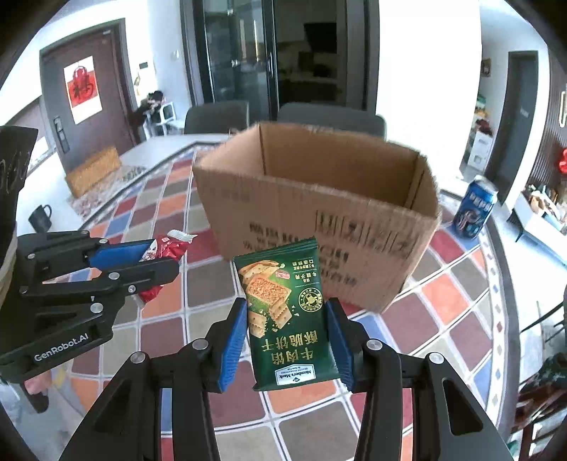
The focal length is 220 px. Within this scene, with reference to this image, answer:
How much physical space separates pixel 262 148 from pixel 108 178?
0.725 m

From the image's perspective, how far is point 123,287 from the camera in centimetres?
9.2

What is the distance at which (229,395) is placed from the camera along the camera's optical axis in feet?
0.589

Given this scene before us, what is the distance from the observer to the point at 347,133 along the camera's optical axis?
246 mm

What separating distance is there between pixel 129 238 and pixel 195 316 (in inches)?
9.82

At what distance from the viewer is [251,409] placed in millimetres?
170

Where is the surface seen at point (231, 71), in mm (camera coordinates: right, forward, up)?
(-445, 1312, 1392)

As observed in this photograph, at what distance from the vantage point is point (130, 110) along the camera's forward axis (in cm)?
146.0

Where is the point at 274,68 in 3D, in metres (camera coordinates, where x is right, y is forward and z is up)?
(-0.085, 1.164, 1.233)

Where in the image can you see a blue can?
(475, 207)

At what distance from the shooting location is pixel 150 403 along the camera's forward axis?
47 millimetres

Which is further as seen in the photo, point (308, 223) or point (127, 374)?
point (308, 223)

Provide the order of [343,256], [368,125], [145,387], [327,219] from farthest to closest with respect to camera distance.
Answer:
[368,125], [343,256], [327,219], [145,387]

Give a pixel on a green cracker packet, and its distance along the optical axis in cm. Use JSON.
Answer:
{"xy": [287, 312], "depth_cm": 10.8}

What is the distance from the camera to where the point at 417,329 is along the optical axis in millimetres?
215

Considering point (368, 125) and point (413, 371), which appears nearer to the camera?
point (413, 371)

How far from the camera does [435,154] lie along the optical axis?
101.5cm

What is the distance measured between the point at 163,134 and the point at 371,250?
88.27 inches

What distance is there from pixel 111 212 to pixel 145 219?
0.549ft
